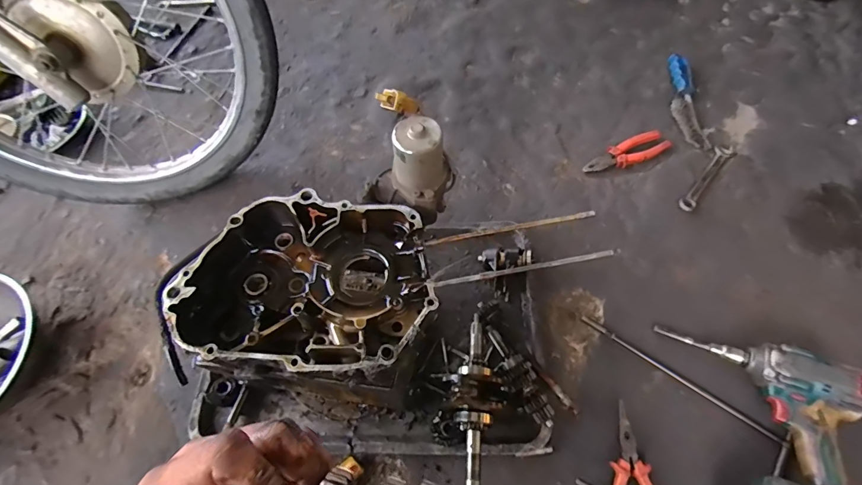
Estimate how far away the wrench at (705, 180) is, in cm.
71.7
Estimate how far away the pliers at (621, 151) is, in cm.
74.9
